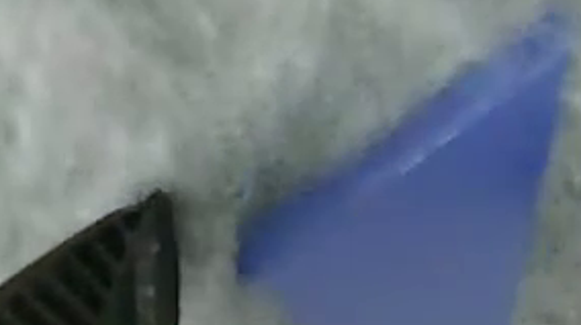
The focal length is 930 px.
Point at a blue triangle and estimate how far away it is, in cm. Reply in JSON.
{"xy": [393, 260], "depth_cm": 12.7}
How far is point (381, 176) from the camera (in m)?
0.122
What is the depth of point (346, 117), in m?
0.121
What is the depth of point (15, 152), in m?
0.121
